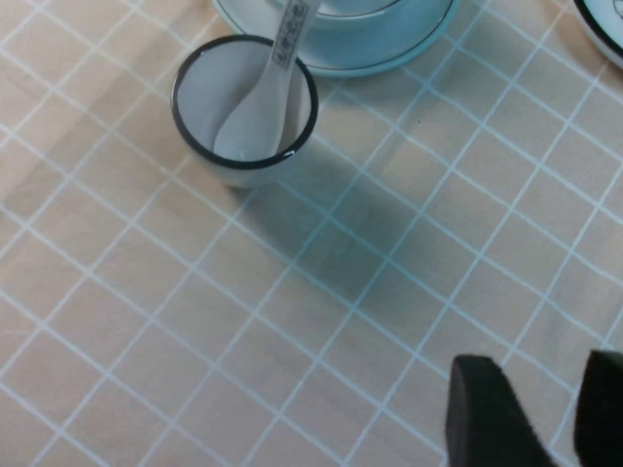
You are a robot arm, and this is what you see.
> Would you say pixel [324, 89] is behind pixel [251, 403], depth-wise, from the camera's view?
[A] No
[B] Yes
B
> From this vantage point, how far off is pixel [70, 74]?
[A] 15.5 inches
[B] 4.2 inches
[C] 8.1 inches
A
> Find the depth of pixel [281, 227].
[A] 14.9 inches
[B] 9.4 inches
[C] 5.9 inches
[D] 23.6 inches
A
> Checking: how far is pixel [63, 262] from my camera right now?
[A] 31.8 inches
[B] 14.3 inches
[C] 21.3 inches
B
